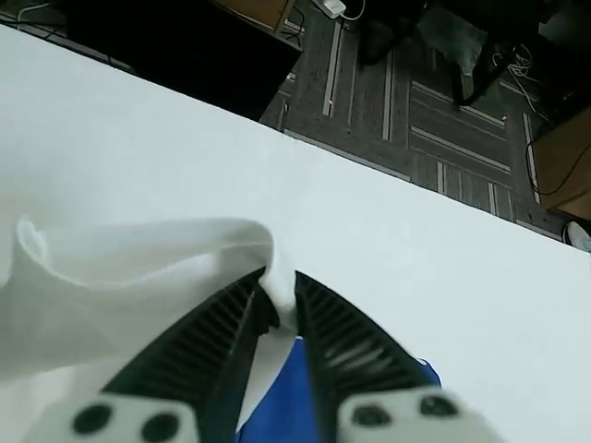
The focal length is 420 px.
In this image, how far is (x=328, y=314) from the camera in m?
0.11

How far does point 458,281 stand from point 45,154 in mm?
367

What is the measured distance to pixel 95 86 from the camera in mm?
340

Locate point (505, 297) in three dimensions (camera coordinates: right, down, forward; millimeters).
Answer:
(202, 76, 418)

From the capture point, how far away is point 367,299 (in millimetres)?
358

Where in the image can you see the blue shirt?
(287, 406)

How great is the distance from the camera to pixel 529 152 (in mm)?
1803

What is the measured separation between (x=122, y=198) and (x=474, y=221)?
34.3 centimetres

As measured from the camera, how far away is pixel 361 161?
141.0 centimetres

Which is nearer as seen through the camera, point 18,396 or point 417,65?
point 18,396

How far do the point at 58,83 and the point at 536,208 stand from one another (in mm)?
1742

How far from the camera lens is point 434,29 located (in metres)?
1.80

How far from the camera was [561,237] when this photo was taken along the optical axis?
5.412 ft

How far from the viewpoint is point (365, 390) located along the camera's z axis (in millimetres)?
85

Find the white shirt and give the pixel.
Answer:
(121, 278)

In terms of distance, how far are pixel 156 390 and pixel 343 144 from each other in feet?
4.49

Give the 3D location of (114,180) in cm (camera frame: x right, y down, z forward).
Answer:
(-14.3, -3.1, 31.5)

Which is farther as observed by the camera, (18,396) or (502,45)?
(502,45)

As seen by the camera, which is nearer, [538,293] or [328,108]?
[538,293]
